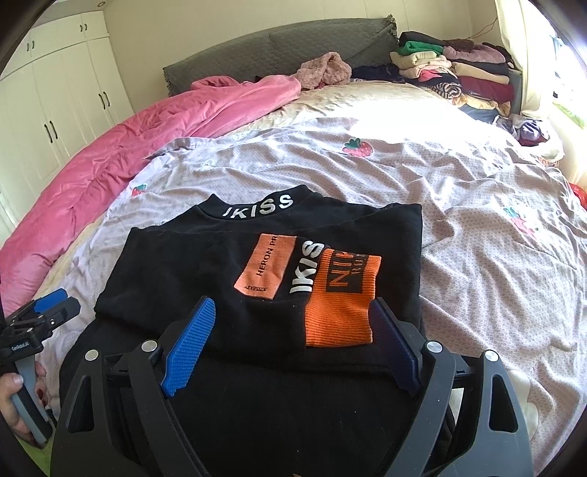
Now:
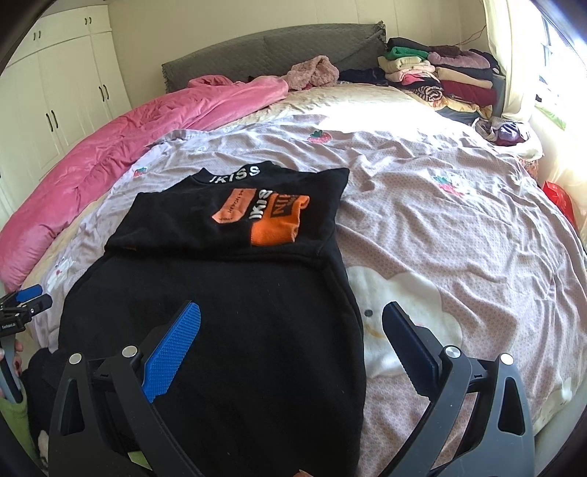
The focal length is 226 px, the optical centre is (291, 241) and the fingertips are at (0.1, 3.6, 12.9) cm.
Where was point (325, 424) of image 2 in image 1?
out of view
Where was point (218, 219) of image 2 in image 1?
[243, 288]
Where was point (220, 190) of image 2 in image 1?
[240, 234]
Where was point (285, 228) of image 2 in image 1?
[356, 318]
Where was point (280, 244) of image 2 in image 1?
[351, 347]
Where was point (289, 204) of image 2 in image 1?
[355, 273]
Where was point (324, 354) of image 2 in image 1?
out of view
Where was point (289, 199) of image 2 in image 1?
[353, 262]
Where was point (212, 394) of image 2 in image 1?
out of view
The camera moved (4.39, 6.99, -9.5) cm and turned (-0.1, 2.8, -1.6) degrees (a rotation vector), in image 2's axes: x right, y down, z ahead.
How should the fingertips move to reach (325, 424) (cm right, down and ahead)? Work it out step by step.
In image 1: out of view, so can't triangulate
Depth by eye ≈ 12.0 cm
Right of the camera ≈ 2.4 cm
Down from the camera ≈ 13.1 cm
Offset = (right, down, depth) − fingertips = (2.4, 13.1, 12.0) − (0.1, 3.6, 12.9) = (2.3, 9.5, -0.9) cm
Between the fingers? no
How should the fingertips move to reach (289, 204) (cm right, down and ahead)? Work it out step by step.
In image 1: (355, 273)
Lens distortion: small
Corrected for the turn = (355, 273) rotated by (0.1, -2.8, 1.6) degrees = (342, 274)
Parallax in y = 274 − 204 = 70 px
Pixels from centre = 274 − 241 = 33 px
Depth = (focal length × move down − pixels from centre × move ahead) / parallax = (226 × 6.99 − 33 × (-9.5)) / 70 = (1579.74 − (-313.5)) / 70 = 1893.24 / 70 = 27.0 cm
Right of the camera = (x − centre x) × depth / focal length = (289 − 291) × 27.0 / 226 = -0.2 cm
Down from the camera = (y − centre y) × depth / focal length = (204 − 241) × 27.0 / 226 = -4.4 cm
Offset = (right, down, depth) − fingertips = (-0.2, -4.4, 27.0) − (0.1, 3.6, 12.9) = (-0.3, -8.0, 14.1) cm
Between the fingers? no
